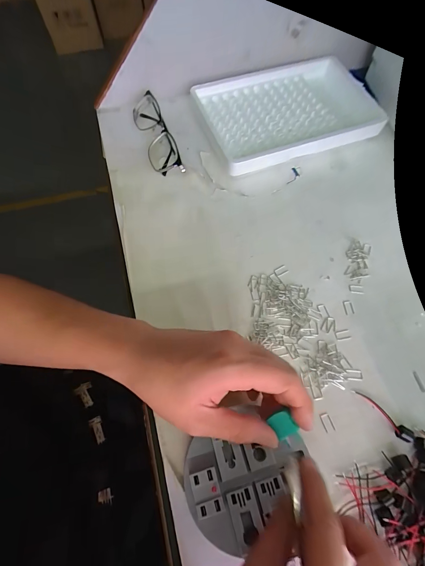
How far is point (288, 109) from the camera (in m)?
0.404
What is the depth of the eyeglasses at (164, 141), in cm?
39.7
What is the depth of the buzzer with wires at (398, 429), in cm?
26.1
